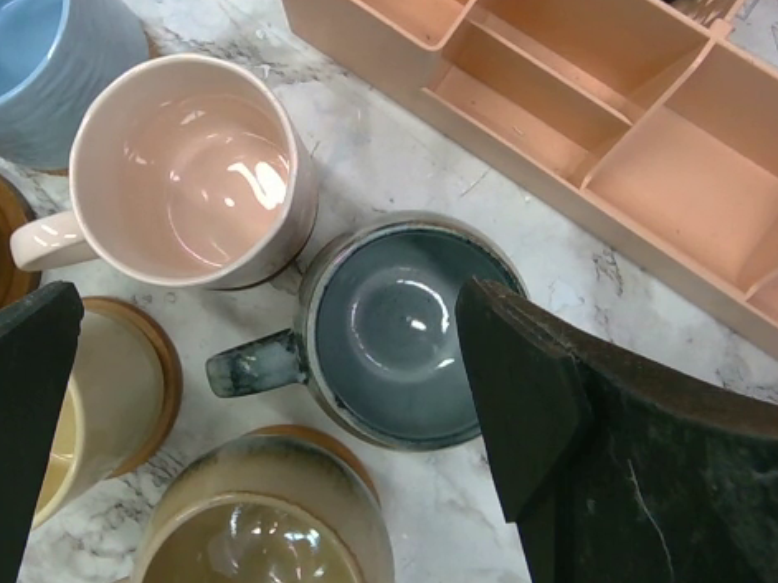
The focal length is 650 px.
1. Which way, and how far, should the hand shift sideways to be centered on the peach desk organizer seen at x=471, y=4?
right by 0.074 metres
2. How far does the arm still need to advance before the fingertips are even with the peach desk organizer?
0.134 metres
